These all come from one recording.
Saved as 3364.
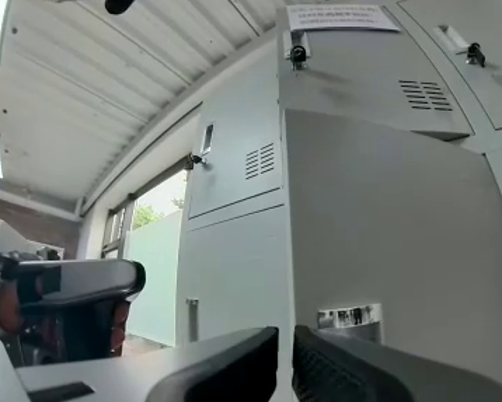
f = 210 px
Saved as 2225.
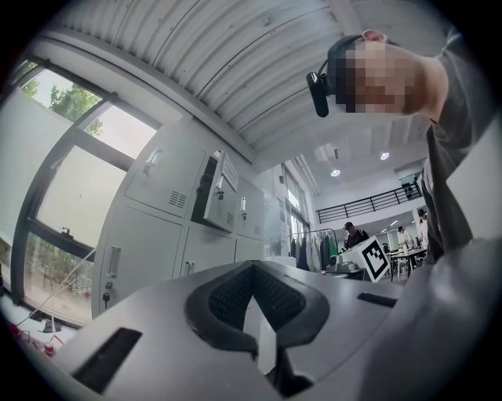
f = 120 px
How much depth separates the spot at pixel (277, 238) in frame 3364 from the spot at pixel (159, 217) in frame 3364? about 2085 millimeters
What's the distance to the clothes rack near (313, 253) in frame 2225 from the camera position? about 1903 millimeters
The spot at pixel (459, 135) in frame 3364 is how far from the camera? about 190 millimeters
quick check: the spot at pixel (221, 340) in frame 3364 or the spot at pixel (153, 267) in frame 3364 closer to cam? the spot at pixel (221, 340) in frame 3364
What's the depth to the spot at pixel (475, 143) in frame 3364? about 176 millimeters
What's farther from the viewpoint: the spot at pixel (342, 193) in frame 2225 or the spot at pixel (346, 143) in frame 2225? the spot at pixel (342, 193) in frame 2225
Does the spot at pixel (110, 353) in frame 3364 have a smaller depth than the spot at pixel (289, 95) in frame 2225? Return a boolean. true
